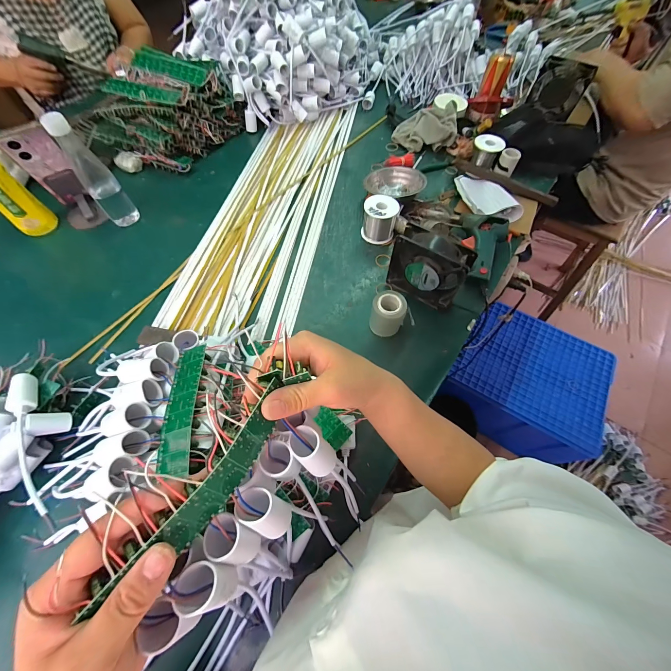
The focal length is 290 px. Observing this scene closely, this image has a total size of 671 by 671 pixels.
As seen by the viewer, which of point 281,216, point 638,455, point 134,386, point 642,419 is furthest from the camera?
point 642,419

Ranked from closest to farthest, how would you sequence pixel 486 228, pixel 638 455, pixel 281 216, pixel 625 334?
pixel 486 228 → pixel 281 216 → pixel 638 455 → pixel 625 334

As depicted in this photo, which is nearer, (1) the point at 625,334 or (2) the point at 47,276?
(2) the point at 47,276

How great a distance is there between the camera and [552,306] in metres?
1.294

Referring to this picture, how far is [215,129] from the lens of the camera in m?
0.714

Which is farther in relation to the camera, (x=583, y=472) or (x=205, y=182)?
(x=583, y=472)

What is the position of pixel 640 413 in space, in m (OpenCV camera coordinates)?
(1.240, 0.318, 1.182)

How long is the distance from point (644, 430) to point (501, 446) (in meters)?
0.612

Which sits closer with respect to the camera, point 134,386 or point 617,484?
point 134,386

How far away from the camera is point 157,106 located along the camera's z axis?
0.618m

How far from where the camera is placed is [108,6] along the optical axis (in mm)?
857

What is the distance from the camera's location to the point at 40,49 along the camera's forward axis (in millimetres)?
737

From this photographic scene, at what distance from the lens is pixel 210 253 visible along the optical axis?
1.852 ft

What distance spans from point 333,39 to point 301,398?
0.874m

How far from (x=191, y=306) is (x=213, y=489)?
40.2cm

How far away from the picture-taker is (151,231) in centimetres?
62.1

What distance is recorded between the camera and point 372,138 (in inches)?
30.15

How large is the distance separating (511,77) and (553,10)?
0.595m

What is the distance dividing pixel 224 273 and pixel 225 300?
62mm

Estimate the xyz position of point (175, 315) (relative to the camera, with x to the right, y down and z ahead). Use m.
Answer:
(-0.280, -0.034, 0.507)

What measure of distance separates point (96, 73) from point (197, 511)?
49.45 inches

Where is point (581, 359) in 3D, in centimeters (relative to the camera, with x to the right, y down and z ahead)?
(85.3, 8.3, 100.6)

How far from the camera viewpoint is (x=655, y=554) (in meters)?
0.176
